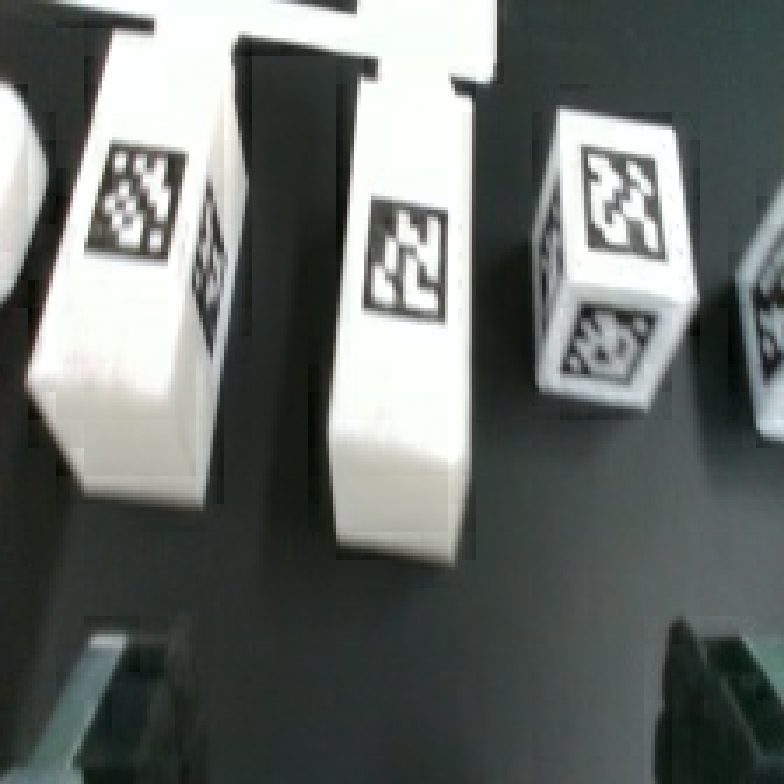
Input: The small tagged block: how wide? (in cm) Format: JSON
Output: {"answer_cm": 4.1}
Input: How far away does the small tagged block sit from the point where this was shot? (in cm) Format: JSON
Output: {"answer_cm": 13.5}
